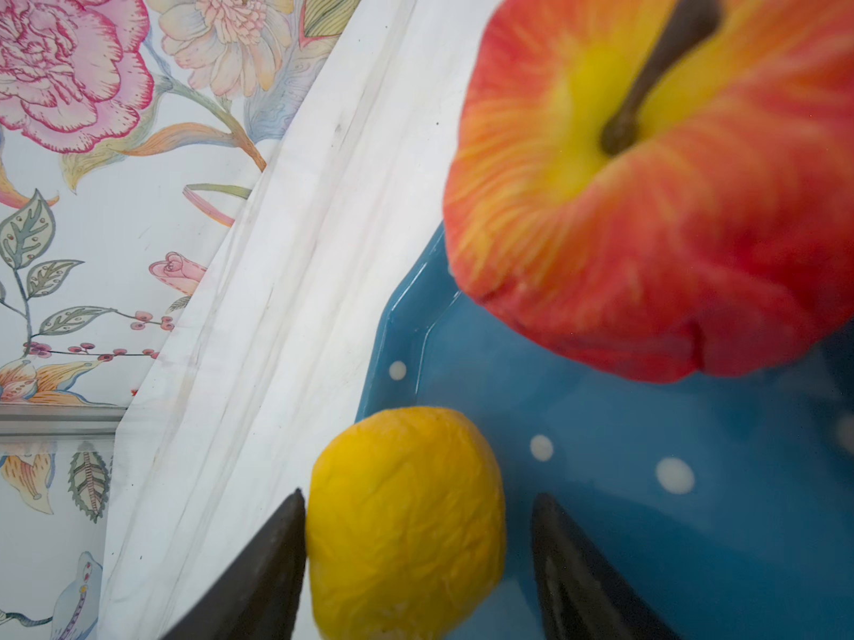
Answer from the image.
Input: If a finger tracing straight across the picture must touch the apple at column 693, row 172 before the small wrinkled yellow fruit at column 405, row 501, does it start from the right or left? Return JSON.
Output: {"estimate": "right"}
Input: To crop the small wrinkled yellow fruit at column 405, row 501 out of the photo while keeping the apple at column 693, row 172, which edge should you trim from: top or bottom? Return JSON.
Output: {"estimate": "bottom"}
Input: A laser rangefinder at the camera fires one pulse that strikes both the apple at column 693, row 172 and the small wrinkled yellow fruit at column 405, row 501. Does the reflection off the apple at column 693, row 172 come back later? Return JSON.
Output: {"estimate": "no"}
Input: Is it false that the fruit bowl at column 750, row 492 sits right of the photo's centre? Return JSON.
Output: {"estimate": "no"}
Input: Compared with panning left, does panning the camera right carry less or more chance of the apple at column 693, row 172 blocking the middle of the view? Return JSON.
Output: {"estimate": "more"}
